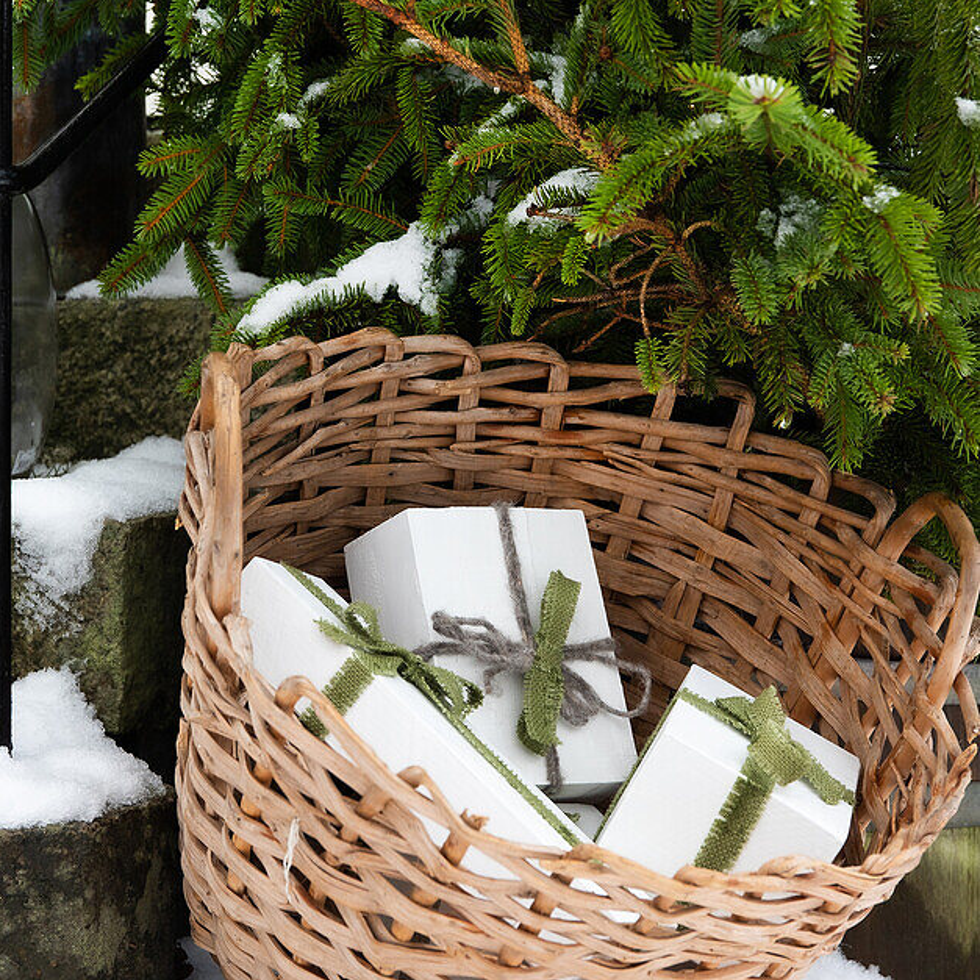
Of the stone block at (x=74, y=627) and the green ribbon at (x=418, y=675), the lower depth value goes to the green ribbon.
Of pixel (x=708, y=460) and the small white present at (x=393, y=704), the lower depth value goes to the small white present at (x=393, y=704).
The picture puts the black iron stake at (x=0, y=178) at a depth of 105 cm.
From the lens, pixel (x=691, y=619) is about 117 cm away.
